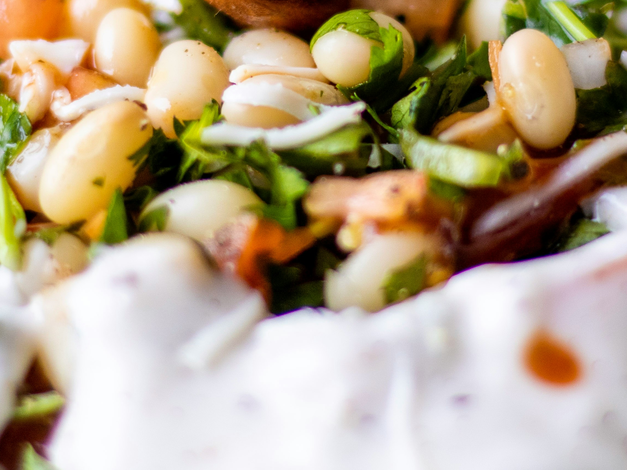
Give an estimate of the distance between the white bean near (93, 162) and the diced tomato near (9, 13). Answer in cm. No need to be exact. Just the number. 3
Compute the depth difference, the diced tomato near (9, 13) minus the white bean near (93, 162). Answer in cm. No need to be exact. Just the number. 2
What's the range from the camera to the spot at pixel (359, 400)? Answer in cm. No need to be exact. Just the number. 12
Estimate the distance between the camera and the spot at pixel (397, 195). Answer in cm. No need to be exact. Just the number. 13
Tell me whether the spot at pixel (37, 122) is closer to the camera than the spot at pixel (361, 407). no
